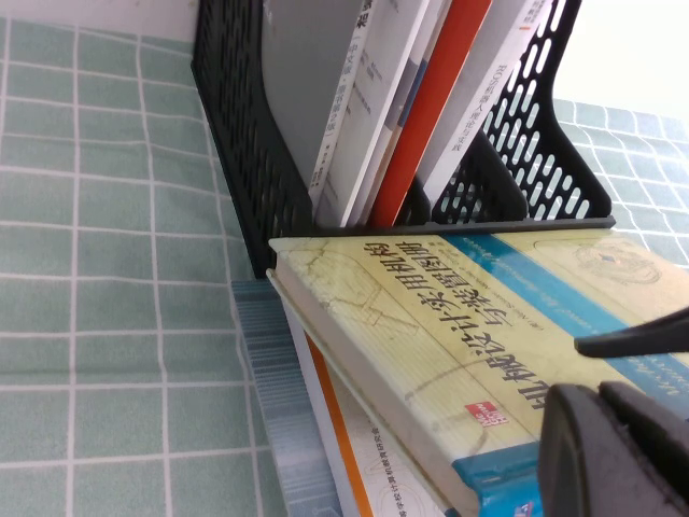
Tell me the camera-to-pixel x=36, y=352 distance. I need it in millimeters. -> Roughly 381 millimeters from the viewpoint.
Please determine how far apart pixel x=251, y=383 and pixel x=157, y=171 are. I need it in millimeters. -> Looks like 190 millimeters.
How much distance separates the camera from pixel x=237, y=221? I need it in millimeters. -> Roughly 498 millimeters from the viewpoint.
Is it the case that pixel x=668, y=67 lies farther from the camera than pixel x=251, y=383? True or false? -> true
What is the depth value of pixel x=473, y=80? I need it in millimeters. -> Maybe 360 millimeters.
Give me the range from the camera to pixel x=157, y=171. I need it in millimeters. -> About 501 millimeters from the camera.
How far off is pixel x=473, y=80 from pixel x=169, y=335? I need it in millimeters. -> Around 240 millimeters.
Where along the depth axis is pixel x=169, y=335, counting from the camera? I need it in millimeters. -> 417 millimeters.
